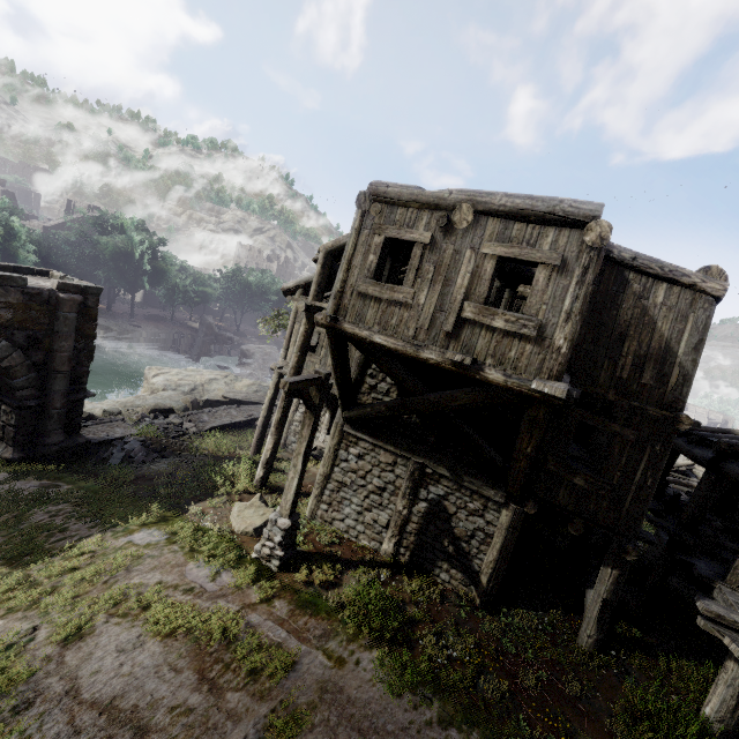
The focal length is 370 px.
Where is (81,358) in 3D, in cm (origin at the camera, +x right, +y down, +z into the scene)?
(-969, -37, 1242)

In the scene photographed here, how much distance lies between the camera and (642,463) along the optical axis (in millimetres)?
7605

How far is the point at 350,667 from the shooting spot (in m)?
6.32

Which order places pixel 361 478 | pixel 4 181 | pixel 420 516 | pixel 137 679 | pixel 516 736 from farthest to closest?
pixel 4 181 → pixel 361 478 → pixel 420 516 → pixel 516 736 → pixel 137 679

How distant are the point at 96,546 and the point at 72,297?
761cm

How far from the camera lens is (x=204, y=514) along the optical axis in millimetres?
10250

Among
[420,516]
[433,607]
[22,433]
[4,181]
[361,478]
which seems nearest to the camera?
[433,607]

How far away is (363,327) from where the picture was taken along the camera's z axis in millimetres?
7746

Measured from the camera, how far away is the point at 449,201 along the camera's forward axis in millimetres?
7004

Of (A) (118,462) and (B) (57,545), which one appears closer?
(B) (57,545)

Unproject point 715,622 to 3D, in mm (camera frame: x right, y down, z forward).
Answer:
(6036, 4424, 6449)

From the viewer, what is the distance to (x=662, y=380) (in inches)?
293

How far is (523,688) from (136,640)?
6892 mm

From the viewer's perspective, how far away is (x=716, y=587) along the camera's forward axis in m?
7.55

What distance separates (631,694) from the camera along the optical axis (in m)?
7.13

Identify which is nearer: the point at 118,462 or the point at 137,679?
the point at 137,679

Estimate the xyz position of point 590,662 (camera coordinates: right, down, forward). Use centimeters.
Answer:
(470, 622, 785)

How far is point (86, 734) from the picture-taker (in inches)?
184

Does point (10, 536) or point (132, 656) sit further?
point (10, 536)

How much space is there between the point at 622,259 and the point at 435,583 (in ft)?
28.2

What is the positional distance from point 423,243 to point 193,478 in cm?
1077

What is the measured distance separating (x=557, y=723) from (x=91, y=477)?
44.5ft

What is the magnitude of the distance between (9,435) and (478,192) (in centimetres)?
1483
